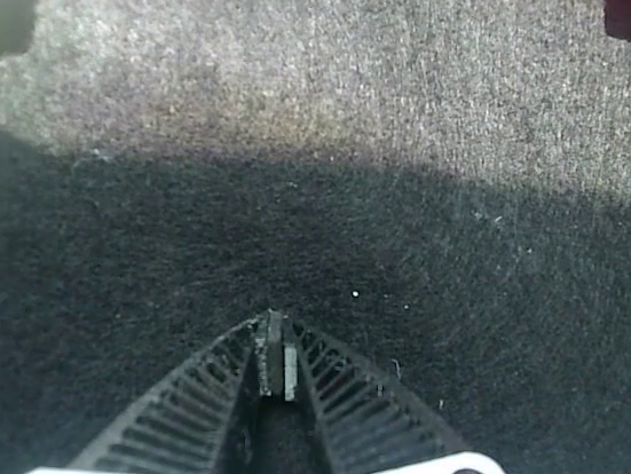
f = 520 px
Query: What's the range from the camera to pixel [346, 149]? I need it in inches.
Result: The camera is 4.8 in from pixel [346, 149].
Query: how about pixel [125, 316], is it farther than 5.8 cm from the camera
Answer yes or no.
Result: Yes.
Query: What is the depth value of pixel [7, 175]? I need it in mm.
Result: The depth is 109 mm.
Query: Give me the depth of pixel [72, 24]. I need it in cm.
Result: 11.3 cm.
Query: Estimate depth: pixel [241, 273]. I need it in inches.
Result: About 4.6 in.
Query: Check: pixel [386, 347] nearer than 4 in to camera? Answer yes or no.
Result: No.
